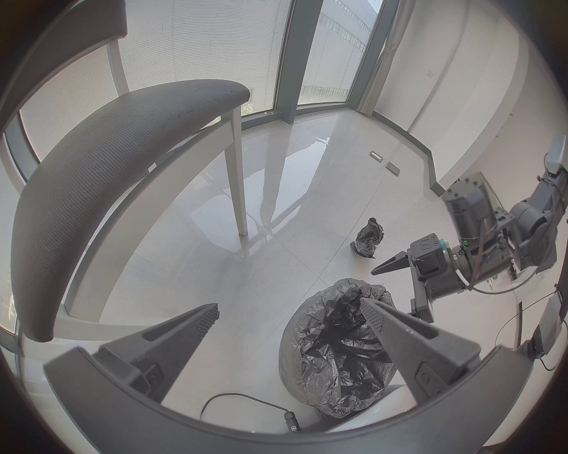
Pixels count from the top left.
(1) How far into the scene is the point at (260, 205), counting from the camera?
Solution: About 61.0 cm
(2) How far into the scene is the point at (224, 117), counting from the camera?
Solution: About 19.6 cm
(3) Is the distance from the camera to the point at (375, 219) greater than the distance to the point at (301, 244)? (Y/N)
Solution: N
